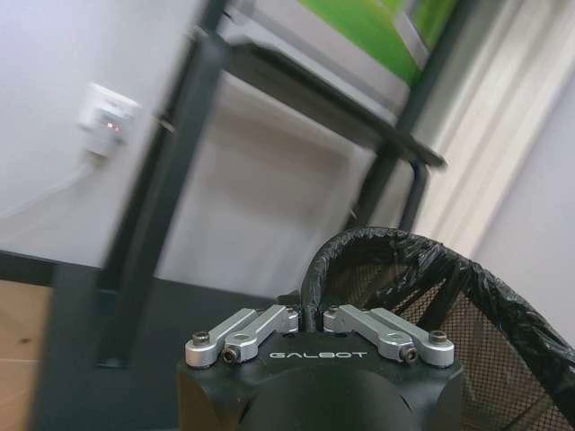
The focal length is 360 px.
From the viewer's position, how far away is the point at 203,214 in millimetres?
843

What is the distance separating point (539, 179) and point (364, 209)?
57.4 cm

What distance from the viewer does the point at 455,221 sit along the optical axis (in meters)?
1.01

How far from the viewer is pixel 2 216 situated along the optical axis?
0.67 meters

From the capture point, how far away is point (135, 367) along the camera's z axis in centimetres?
52.2

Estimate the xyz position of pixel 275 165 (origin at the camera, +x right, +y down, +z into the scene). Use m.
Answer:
(-0.034, -0.139, 0.879)

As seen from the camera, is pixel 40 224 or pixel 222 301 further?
pixel 222 301

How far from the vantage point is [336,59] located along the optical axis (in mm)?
843

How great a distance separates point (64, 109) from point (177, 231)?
331 millimetres

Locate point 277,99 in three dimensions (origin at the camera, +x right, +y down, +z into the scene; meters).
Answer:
(-0.026, -0.262, 0.754)

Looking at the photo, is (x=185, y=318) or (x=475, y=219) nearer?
(x=185, y=318)

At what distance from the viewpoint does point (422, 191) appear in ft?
2.56

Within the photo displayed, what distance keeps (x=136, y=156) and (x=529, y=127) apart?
1.05 meters

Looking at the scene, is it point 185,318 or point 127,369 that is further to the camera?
point 185,318

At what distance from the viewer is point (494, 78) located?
0.89 m

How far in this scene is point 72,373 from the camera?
46.5 cm

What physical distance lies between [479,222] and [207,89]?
0.90m
